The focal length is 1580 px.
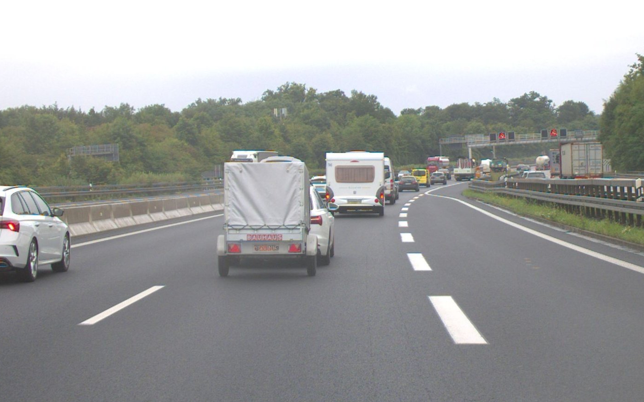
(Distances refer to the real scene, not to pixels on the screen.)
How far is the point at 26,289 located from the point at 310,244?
4.28m

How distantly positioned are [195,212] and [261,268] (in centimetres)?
3926

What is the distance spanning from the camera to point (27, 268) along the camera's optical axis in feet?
75.2

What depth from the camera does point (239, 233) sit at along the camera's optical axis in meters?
23.9

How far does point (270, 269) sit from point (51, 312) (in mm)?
5989

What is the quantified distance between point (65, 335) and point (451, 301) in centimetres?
588

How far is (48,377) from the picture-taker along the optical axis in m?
12.5

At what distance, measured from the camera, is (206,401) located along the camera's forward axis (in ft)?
35.8

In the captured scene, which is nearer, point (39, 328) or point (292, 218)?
point (39, 328)

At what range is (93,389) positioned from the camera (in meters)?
11.6

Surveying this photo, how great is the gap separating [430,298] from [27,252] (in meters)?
6.16

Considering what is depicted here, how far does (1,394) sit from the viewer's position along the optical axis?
11.3 meters

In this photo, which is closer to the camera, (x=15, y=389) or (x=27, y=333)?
(x=15, y=389)

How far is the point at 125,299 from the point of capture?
20.1 m

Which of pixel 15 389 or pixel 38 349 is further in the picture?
pixel 38 349

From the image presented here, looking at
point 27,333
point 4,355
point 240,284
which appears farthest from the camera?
point 240,284

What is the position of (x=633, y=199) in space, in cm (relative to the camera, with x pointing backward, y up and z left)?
(-4112, 3, -813)

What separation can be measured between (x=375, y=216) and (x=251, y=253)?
1474 inches

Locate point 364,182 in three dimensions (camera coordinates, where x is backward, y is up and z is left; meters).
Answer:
(-61.33, 0.72, -1.66)

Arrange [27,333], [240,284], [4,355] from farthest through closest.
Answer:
[240,284] > [27,333] > [4,355]

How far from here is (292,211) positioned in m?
23.8

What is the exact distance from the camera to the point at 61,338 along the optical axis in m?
15.4

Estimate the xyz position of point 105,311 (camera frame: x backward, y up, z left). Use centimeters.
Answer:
(-1851, -128, 253)
